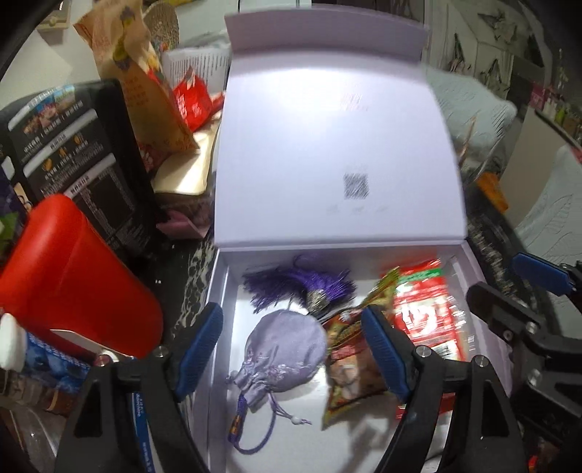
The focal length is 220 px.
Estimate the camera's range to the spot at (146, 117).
0.158 meters.

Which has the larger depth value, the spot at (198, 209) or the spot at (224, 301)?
The spot at (198, 209).

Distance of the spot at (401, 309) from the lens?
0.155 meters.

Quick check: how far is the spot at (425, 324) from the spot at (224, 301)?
0.158 meters.

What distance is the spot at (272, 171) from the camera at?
0.166 meters.

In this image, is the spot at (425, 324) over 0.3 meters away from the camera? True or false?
False.

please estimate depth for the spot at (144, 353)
0.145 meters.

